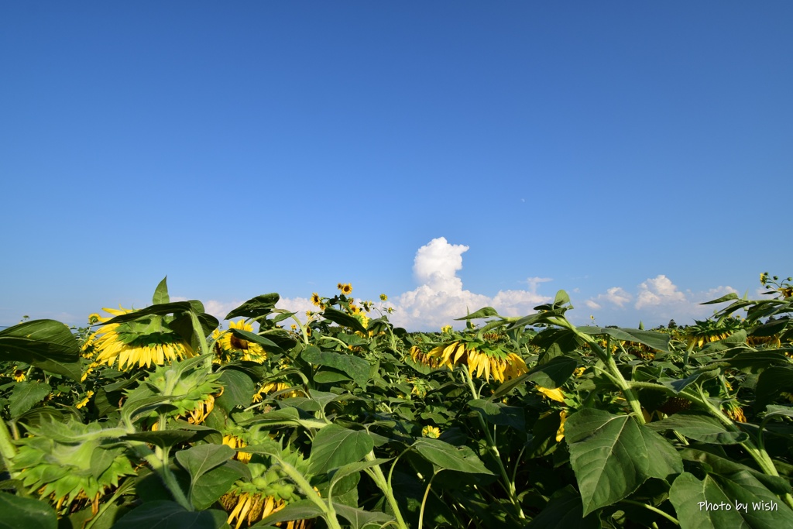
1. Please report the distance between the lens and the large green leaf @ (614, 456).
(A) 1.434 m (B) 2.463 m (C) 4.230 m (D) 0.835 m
D
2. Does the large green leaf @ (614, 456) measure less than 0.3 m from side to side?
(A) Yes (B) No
A
